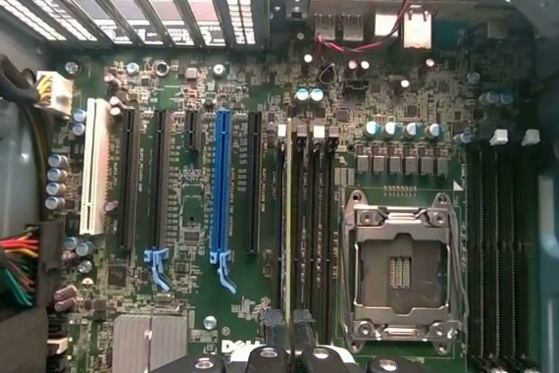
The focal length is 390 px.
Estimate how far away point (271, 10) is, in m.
0.241
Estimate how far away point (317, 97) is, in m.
0.250
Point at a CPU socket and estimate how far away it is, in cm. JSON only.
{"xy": [399, 258], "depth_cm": 24.7}
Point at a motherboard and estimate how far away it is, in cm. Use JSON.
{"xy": [231, 187], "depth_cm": 25.4}
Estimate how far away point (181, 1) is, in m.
0.198
